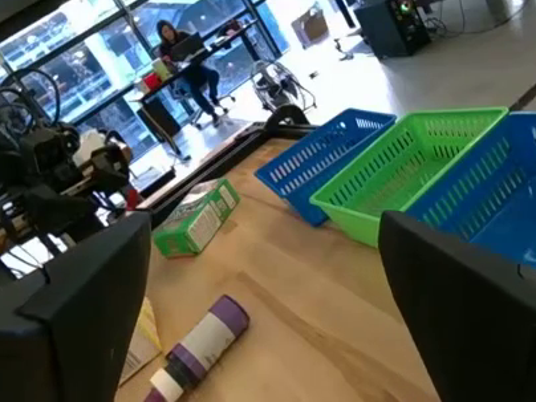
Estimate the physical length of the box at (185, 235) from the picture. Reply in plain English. The estimate for the length of the box at (185, 235) is 5.3 inches.
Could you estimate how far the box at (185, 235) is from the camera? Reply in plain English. In this image, the depth of the box at (185, 235) is roughly 22.1 inches.
